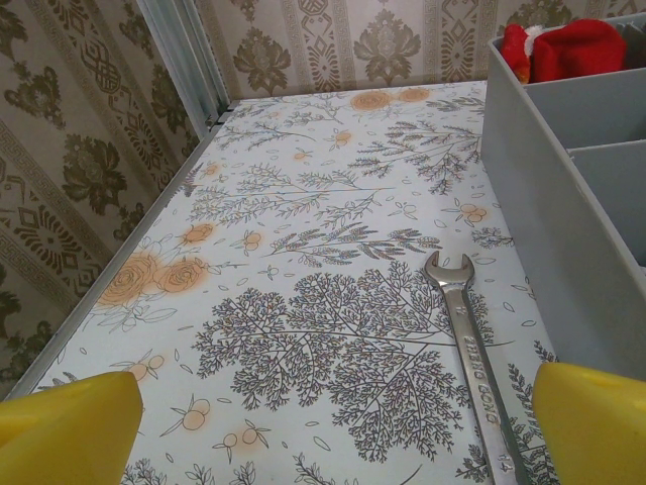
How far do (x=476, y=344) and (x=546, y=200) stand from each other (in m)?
0.072

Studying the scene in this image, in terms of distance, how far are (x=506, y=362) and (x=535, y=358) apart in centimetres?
1.3

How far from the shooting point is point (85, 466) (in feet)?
0.246

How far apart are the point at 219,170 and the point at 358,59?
20.4cm

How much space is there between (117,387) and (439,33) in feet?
1.368

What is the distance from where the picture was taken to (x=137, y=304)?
0.245 meters

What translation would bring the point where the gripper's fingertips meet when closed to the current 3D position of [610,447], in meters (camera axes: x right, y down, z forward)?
(0.048, 0.002, -0.025)

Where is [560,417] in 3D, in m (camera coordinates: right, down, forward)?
(0.050, 0.037, 0.083)

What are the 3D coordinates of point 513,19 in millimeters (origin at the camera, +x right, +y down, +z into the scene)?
(176, -210, 366)

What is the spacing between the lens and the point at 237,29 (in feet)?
1.401

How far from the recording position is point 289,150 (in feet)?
1.122

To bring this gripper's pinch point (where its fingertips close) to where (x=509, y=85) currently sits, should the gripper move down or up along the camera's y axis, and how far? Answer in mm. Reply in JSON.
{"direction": "up", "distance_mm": 117}

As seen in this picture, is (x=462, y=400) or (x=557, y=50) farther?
(x=557, y=50)

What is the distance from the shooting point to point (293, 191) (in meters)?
0.299

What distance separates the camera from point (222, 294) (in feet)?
0.782

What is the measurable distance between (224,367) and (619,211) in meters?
0.197

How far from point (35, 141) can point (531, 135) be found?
0.333 m

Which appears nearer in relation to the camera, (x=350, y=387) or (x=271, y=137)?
(x=350, y=387)

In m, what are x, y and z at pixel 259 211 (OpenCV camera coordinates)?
(-0.049, -0.023, 0.289)

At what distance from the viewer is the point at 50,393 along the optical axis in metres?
0.079

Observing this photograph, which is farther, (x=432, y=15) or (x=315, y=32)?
(x=315, y=32)

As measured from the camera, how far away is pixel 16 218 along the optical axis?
279mm

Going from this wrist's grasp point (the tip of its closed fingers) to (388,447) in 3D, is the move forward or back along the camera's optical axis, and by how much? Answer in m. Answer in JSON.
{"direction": "forward", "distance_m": 0.068}

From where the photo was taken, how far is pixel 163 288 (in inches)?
9.89

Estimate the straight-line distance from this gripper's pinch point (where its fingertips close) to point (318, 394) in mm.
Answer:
97

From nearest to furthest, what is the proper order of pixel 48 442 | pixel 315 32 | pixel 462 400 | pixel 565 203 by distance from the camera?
pixel 48 442
pixel 565 203
pixel 462 400
pixel 315 32

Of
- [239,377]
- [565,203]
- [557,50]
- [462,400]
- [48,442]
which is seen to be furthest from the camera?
[557,50]
